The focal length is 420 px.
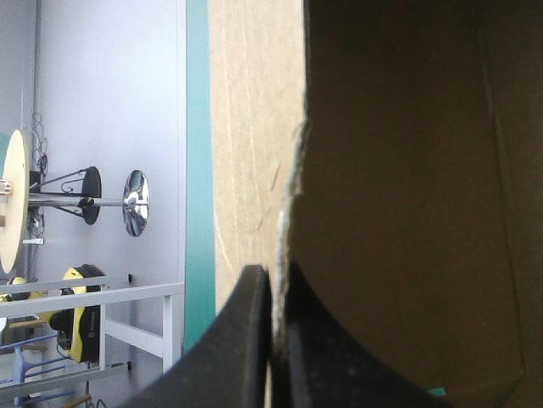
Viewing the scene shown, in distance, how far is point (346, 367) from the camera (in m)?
0.068

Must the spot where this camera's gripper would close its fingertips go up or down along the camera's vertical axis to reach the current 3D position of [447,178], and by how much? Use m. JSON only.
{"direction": "up", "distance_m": 0.034}

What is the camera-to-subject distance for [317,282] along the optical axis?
0.556 ft

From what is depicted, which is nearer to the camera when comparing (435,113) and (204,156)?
(435,113)

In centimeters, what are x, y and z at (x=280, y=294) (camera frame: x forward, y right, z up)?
(9.3, 0.3, -2.5)

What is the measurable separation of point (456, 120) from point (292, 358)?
0.181 meters

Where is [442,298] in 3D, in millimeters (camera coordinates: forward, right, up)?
(193, 80, -53)

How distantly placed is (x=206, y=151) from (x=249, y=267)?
0.402 m

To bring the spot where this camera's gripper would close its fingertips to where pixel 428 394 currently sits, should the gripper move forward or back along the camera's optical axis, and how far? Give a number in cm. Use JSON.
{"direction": "back", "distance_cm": 6.0}

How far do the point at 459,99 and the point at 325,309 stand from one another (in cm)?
17.1

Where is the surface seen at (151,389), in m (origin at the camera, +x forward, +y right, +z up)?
(0.063, -0.017, -0.031)

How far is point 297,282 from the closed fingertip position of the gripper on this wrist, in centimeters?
2.1

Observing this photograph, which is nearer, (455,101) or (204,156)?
(455,101)

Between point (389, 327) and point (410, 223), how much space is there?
4.7 centimetres

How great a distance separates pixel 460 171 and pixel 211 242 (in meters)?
0.330

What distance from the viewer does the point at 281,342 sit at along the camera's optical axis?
0.083 m

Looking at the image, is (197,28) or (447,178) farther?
(197,28)

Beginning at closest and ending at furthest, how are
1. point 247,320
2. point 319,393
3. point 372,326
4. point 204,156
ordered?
point 319,393 → point 247,320 → point 372,326 → point 204,156

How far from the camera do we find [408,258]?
190 mm

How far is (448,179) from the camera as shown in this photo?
20.7 centimetres

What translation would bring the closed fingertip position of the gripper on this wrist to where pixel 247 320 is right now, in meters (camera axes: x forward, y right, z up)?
(-0.035, -0.006, 0.004)

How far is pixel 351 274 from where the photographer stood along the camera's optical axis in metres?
0.175

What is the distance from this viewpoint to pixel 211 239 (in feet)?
1.604

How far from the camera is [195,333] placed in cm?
50.6

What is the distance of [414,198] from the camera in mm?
197

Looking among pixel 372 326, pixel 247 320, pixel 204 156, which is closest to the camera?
pixel 247 320

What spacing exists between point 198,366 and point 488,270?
18.1 centimetres
